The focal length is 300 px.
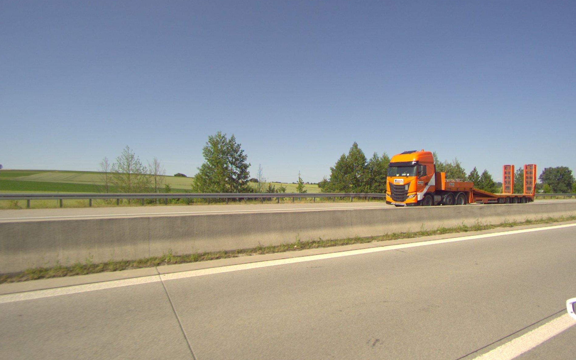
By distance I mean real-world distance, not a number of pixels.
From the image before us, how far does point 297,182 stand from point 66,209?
18652 millimetres

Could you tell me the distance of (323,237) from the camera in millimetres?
7415

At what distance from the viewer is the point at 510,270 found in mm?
5237

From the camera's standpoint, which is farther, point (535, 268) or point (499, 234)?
point (499, 234)

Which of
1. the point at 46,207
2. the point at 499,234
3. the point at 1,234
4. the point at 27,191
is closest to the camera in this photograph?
the point at 1,234

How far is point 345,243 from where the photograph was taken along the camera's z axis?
722cm

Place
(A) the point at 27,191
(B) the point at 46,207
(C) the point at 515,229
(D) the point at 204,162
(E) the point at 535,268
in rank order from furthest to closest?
(D) the point at 204,162, (A) the point at 27,191, (B) the point at 46,207, (C) the point at 515,229, (E) the point at 535,268

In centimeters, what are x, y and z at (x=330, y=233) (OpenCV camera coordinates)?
(109, 133, 767)

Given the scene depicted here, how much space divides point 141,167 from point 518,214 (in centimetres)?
2302

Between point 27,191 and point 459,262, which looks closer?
point 459,262

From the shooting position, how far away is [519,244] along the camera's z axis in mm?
7442

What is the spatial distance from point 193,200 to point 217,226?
14.4 meters

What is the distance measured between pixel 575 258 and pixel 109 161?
24955 mm

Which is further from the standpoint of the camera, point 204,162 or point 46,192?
point 204,162

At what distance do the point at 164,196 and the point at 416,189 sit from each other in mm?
18041

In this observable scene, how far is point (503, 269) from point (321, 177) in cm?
2616

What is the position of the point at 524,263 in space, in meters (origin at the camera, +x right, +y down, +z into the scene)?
(4.59, 1.56, 5.81)

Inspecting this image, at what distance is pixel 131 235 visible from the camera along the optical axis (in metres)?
5.50

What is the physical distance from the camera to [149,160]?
23.7 m

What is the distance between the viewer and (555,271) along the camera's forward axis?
5259mm

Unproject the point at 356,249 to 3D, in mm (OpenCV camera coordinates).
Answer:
(1504, 1471, 6628)

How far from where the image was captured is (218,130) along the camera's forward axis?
982 inches

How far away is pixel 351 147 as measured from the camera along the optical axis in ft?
106
